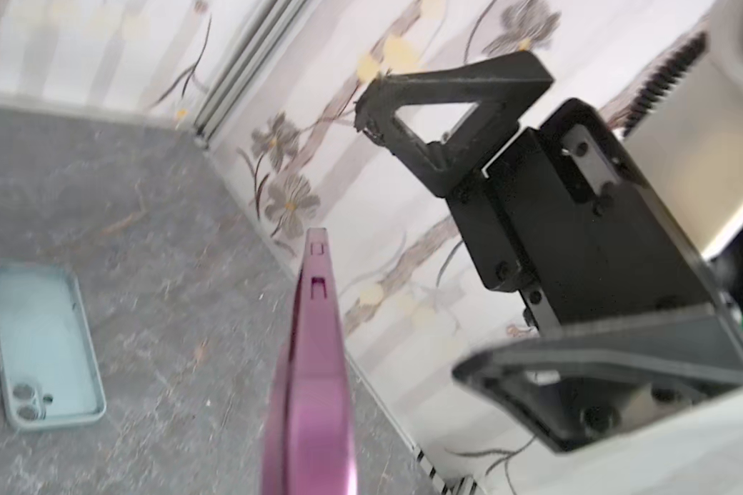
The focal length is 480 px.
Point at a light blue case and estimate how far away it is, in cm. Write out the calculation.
Position in the image: (46, 355)
Edge pixels: (34, 264), (57, 428)
Apparent size = √((57 − 34)² + (428 − 264)²) = 166 px
True size ≈ 15.2 cm
Depth = focal length × true size ÷ apparent size = 480 × 15.2 ÷ 166 = 44.0 cm
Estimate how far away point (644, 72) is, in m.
0.592
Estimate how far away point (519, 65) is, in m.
0.186
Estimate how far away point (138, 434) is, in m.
0.426
